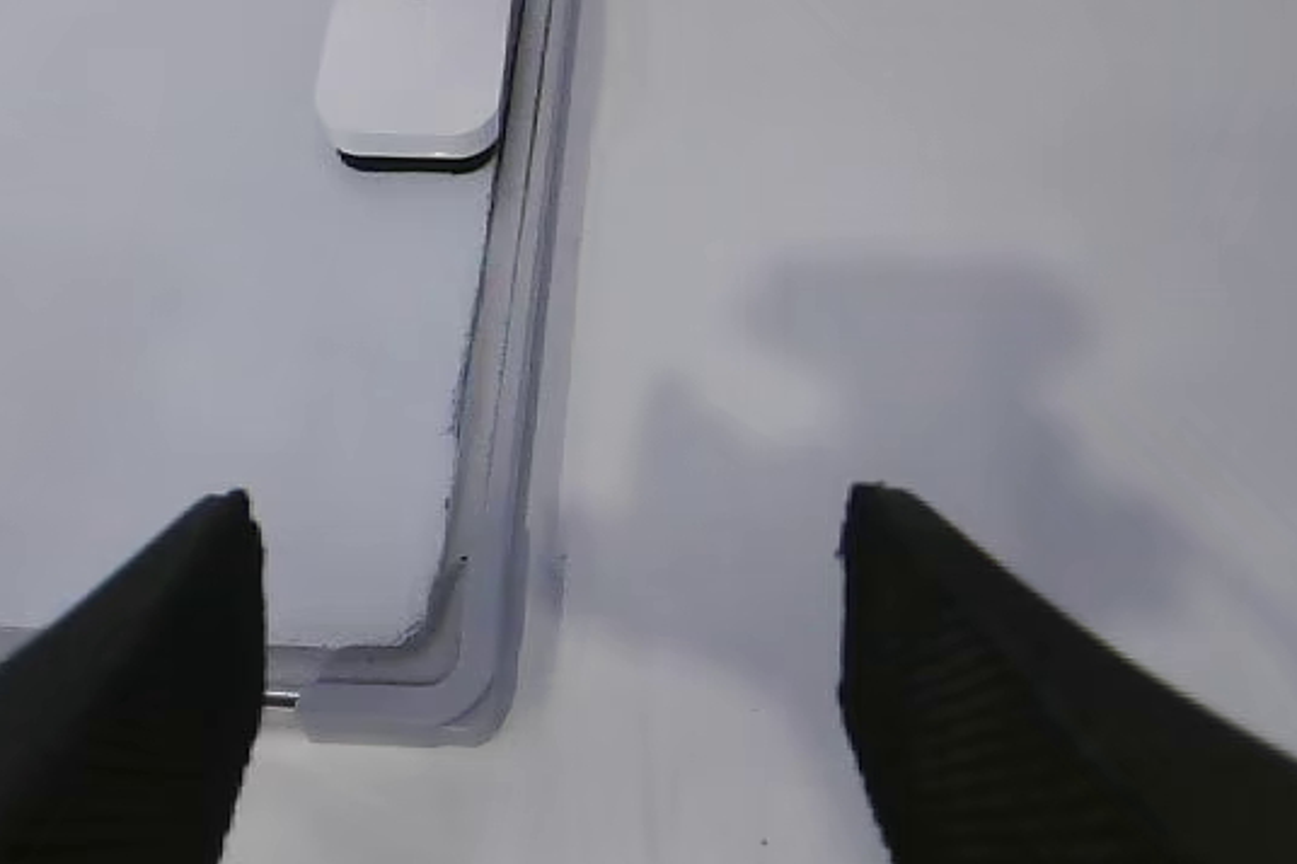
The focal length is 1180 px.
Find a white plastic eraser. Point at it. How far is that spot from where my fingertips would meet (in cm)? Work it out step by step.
Where the fingertips would meet: at (545, 565), depth ≈ 12.1 cm
White plastic eraser: at (414, 59), depth ≈ 39.6 cm
Forward = object depth - fingertip depth = 39.6 - 12.1 = 27.5 cm
Right of the fingertips ≈ -4.6 cm
Down from the fingertips ≈ -11.1 cm
Straight-line distance = √(forward² + right² + down²) = √(27.5² + (-4.6)² + (-11.1)²) = 30.0 cm
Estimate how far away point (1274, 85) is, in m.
0.43
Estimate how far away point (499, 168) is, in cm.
40.0
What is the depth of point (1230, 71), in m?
0.43
